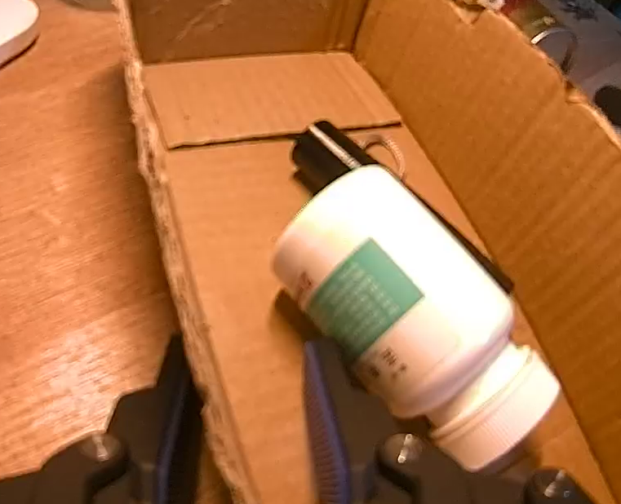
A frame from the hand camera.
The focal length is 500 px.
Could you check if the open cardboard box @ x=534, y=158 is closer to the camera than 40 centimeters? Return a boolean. True
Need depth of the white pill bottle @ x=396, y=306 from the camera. Approximately 10.7 centimeters
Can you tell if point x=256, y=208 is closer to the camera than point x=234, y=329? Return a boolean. False
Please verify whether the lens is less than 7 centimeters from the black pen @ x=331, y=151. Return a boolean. False
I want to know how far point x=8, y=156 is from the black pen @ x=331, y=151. Approximately 11.3 centimeters
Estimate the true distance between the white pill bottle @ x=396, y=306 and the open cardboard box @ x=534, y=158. Approximately 8.7 centimeters
